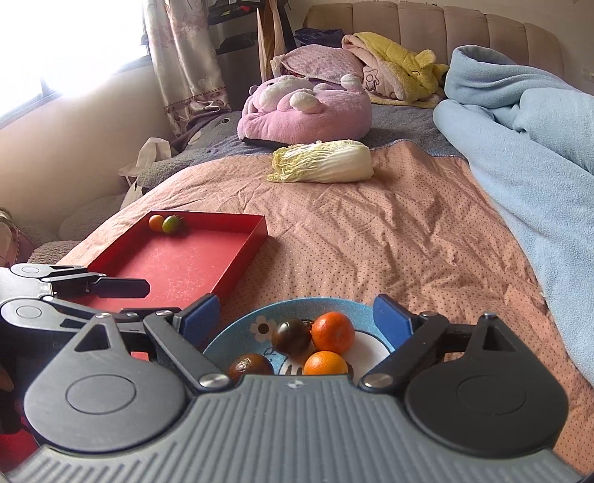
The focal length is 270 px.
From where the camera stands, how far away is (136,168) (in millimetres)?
1279

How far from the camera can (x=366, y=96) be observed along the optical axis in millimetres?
665

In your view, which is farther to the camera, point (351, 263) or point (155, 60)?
point (155, 60)

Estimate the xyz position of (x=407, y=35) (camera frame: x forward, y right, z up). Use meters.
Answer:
(1.331, 0.703, 1.254)

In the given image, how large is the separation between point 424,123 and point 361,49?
24.09 inches

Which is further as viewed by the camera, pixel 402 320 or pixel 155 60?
pixel 155 60

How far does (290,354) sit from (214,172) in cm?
49.0

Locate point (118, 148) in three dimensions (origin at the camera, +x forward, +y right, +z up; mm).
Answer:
(1249, -980, 469)

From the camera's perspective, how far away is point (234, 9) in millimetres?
1266

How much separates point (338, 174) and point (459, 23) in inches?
67.24

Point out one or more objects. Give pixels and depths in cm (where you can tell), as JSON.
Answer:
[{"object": "red tray", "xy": [178, 260], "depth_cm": 38.4}, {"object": "napa cabbage", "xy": [322, 161], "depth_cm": 48.5}, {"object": "blue cartoon plate", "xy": [241, 328], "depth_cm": 26.1}, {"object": "bunched blue blanket", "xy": [538, 155]}]

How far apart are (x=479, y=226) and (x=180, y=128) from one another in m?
1.677

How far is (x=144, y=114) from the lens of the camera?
1349mm

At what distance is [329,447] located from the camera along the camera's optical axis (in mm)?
35

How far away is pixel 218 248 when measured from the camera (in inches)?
15.62

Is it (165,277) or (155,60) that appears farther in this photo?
(155,60)

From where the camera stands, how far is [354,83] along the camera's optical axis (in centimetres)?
66.2

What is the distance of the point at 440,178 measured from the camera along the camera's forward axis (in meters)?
0.428
